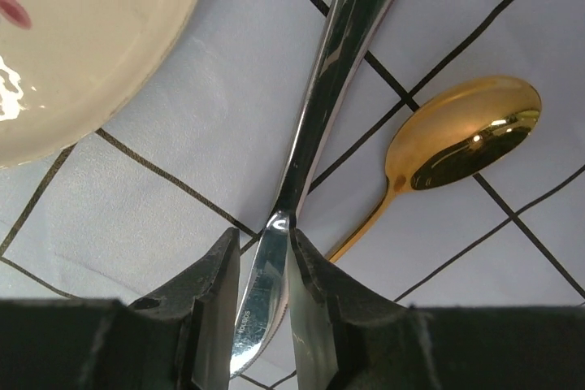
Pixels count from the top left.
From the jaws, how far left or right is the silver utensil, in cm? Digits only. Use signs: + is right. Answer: 2.9
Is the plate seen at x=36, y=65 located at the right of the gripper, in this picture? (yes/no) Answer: no
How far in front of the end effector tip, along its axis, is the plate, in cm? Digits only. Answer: 2.2
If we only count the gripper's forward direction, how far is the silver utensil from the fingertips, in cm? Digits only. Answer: 3.4
